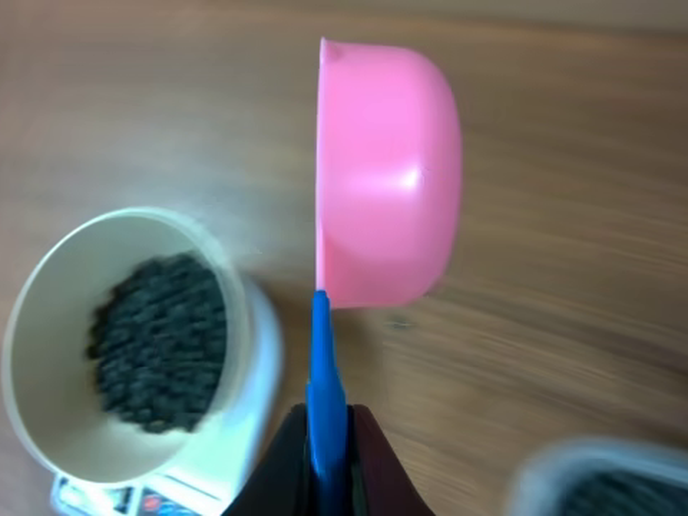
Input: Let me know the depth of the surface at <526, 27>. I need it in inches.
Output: approx. 14.7 inches
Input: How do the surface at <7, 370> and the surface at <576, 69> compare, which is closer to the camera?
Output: the surface at <7, 370>
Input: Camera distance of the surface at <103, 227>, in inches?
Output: approx. 12.3 inches
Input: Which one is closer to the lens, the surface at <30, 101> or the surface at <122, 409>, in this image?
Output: the surface at <122, 409>
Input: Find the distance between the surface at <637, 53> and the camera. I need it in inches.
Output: approx. 13.8 inches
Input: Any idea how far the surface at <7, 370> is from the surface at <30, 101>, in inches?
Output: approx. 13.1 inches
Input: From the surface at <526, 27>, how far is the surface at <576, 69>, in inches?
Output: approx. 2.1 inches
